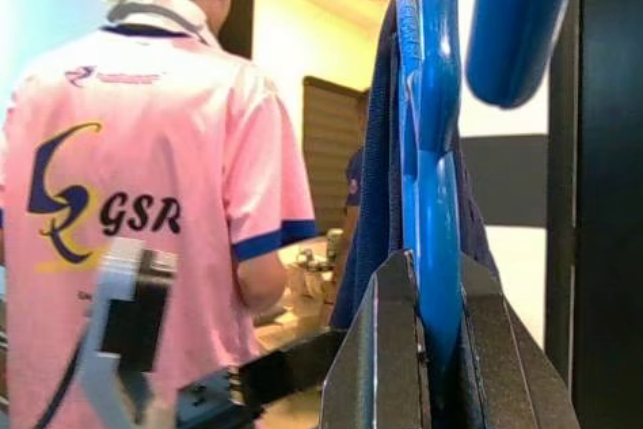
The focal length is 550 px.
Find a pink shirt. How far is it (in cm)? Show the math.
Location: (137, 223)
Edge pixels: (4, 246), (308, 194)
Size in pixels = √((308 − 4)² + (246 − 194)²) = 308 px
Real size ≈ 48.7 cm
Distance from the camera = focal length × real size / size in pixels = 550 × 48.7 / 308 = 87.0 cm
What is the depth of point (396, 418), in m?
0.063
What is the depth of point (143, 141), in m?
0.807
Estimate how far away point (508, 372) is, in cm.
7.0
